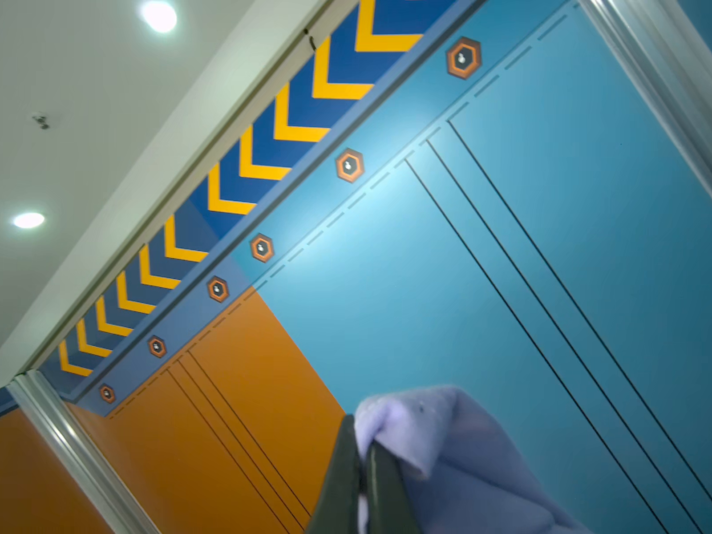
What depth does the camera see point column 392, row 437 at? Use inches.
Answer:
4
So how far is point column 392, row 437 from point column 592, row 380? Use inches.
Answer:
19
How far is point column 390, row 413 away from point column 526, row 169? Use inches.
Answer:
16
Tell me the distance from the viewpoint to point column 163, row 51. Use inches.
Answer:
59
What's the as-the-crow-flies distance from point column 198, row 376 to point column 163, row 51? Use inches.
Answer:
64
